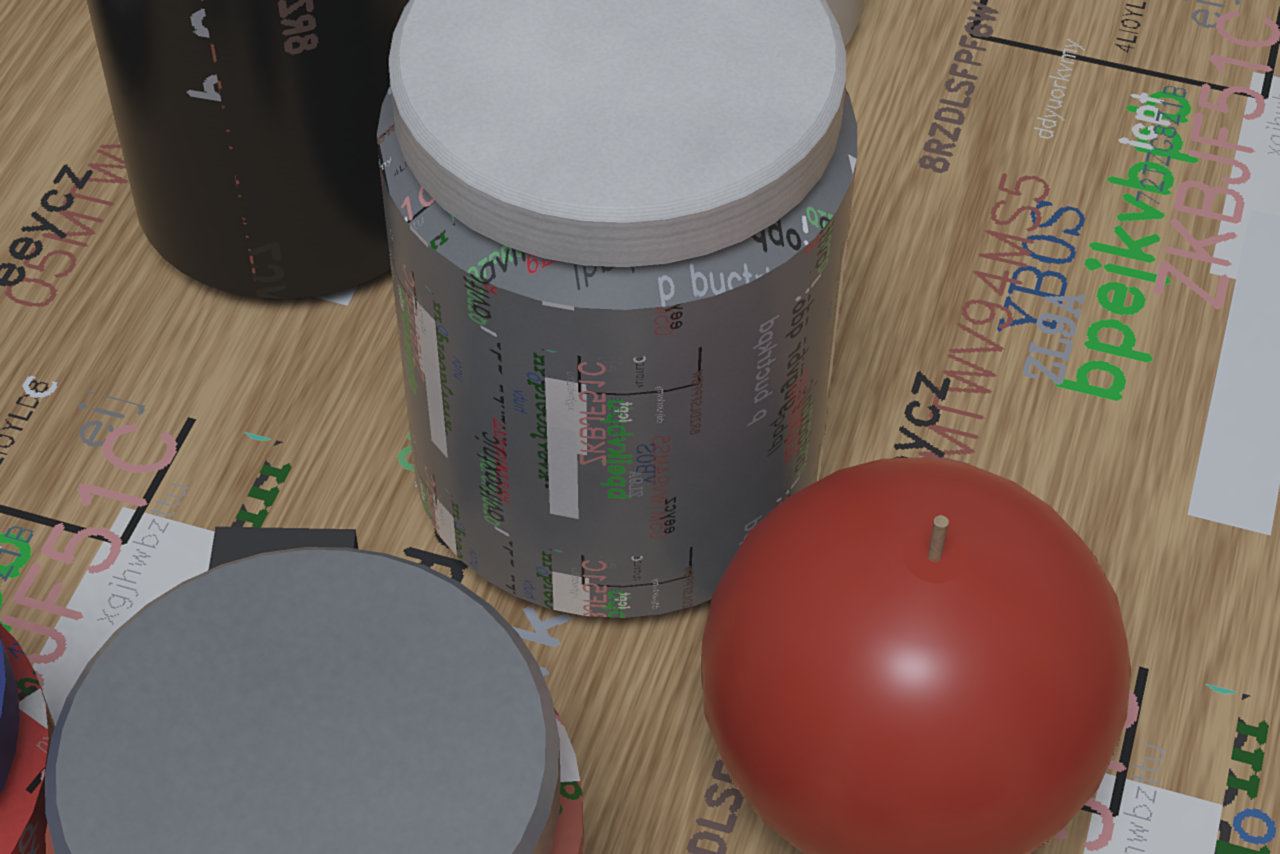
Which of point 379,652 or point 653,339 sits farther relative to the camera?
point 653,339

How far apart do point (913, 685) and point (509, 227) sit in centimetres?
10.4

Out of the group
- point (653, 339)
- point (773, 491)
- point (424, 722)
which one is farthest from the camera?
point (773, 491)

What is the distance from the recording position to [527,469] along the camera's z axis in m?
0.435

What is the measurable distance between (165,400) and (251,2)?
0.101 m

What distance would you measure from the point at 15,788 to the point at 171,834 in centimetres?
3.9

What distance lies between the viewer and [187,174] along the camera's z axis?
1.626ft

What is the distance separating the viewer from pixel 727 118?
1.295ft

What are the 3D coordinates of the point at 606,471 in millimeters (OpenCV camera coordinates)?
(-6, 8, 430)

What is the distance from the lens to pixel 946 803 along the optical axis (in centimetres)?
39.1

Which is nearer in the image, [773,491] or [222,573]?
[222,573]

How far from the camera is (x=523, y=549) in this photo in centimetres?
45.7

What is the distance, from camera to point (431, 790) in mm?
339

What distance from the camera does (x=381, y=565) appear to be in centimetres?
36.4

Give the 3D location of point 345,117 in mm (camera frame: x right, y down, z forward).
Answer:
(-62, -66, 485)

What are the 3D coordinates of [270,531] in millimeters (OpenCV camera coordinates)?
(-73, 21, 454)

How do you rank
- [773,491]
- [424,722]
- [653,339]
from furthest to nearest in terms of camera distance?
[773,491] → [653,339] → [424,722]

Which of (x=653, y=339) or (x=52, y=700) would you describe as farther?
(x=52, y=700)

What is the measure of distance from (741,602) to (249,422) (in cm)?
14.7

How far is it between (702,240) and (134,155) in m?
0.172

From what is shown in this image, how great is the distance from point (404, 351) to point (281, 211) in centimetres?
6.8

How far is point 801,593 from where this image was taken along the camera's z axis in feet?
1.309

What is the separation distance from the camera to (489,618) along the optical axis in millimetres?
358
